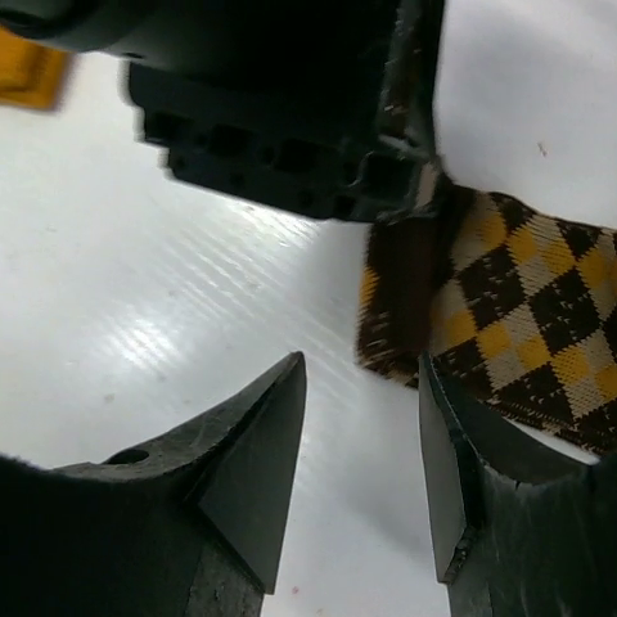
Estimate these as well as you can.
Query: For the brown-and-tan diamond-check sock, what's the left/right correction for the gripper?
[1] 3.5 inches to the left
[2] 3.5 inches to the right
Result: 2
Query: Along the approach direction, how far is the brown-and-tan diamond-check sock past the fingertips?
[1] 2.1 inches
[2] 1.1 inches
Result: 2
